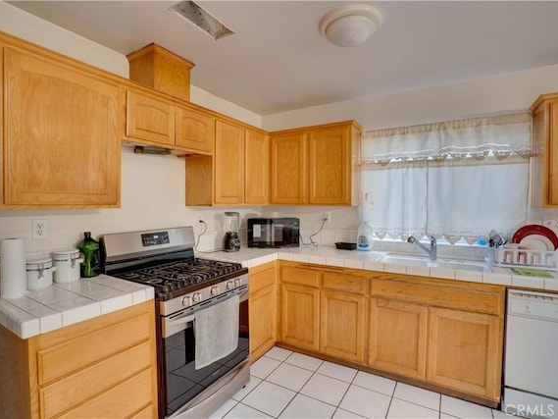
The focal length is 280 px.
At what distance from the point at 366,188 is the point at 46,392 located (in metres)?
2.74

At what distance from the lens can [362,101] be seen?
9.39 ft

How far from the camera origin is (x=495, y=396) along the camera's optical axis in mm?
1881

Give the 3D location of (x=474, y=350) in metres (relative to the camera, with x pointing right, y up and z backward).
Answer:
(1.36, -0.98, -1.94)

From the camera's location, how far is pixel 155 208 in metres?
2.29

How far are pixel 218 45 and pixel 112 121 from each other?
33.7 inches

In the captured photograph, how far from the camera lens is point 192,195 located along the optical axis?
2.53m

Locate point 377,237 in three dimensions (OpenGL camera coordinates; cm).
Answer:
(100, -29, -285)

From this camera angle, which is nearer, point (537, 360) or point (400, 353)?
point (537, 360)

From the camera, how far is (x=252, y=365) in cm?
240

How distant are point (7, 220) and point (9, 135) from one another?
508 millimetres

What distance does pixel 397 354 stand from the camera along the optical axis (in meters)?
2.19

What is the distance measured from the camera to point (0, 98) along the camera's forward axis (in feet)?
4.22

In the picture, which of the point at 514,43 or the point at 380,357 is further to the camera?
the point at 380,357

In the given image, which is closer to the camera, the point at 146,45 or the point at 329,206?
the point at 146,45

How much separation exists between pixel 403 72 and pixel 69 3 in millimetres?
2271

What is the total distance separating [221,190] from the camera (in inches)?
99.2

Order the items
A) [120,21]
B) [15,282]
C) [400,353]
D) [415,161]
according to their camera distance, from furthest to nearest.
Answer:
[415,161] > [400,353] > [120,21] > [15,282]

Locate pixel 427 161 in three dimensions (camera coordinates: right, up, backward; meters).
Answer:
(1.39, 0.45, -2.63)

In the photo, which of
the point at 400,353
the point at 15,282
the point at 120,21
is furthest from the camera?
the point at 400,353

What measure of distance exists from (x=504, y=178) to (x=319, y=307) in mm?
1908

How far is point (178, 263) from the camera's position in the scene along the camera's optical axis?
219cm

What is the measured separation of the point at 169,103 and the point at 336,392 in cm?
244
